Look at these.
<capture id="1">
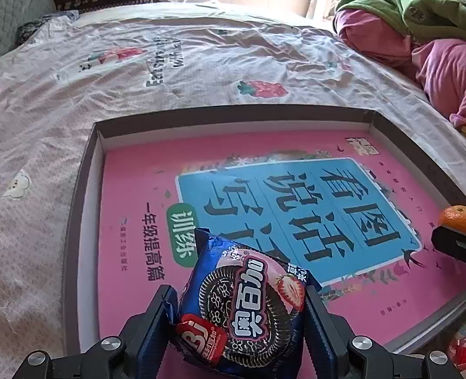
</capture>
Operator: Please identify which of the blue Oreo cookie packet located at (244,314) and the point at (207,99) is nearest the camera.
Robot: the blue Oreo cookie packet located at (244,314)
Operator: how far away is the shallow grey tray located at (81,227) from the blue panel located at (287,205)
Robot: 13.6 cm
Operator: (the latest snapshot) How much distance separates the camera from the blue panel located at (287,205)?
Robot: 18.7 cm
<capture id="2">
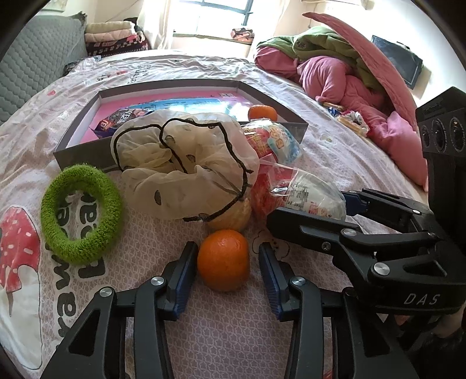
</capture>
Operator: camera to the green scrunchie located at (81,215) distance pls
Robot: 10.3 cm
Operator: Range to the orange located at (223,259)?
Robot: 9.2 cm
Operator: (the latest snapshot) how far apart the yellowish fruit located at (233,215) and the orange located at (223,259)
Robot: 3.1 cm
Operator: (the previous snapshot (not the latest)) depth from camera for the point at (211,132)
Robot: 24.3 cm
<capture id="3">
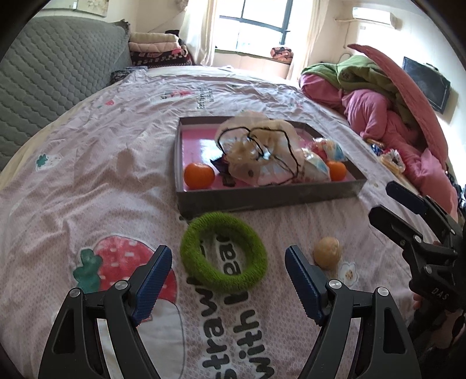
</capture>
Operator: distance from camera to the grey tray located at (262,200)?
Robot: 20.7 cm
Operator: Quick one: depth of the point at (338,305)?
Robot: 5.6 cm
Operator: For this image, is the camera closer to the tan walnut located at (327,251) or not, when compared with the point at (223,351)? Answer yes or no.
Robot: no
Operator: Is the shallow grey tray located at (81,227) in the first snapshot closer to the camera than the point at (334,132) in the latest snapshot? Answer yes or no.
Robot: yes
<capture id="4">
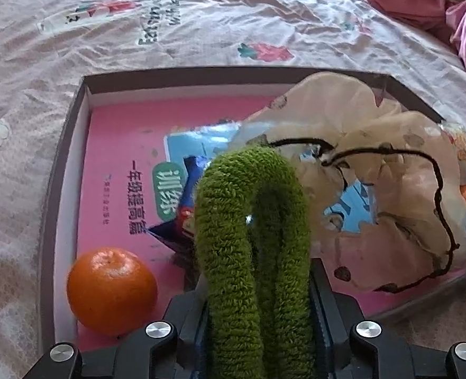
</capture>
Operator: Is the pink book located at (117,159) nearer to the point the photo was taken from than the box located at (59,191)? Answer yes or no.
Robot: no
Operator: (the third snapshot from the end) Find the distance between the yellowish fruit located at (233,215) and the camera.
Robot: 11.3 cm
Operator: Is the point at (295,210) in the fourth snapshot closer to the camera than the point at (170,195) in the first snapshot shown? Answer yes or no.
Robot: yes
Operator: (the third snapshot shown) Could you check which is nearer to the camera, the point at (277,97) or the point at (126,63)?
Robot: the point at (277,97)
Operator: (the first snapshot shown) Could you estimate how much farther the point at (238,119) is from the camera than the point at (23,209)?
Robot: 9.3 cm
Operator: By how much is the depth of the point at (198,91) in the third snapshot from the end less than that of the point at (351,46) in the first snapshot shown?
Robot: 43.5 cm
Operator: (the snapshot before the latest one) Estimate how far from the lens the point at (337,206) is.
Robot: 23.4 cm
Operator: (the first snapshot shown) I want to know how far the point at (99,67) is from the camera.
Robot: 35.4 cm
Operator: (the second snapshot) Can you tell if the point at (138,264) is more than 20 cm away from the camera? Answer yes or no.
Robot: no
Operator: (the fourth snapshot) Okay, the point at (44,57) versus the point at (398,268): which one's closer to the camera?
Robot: the point at (398,268)
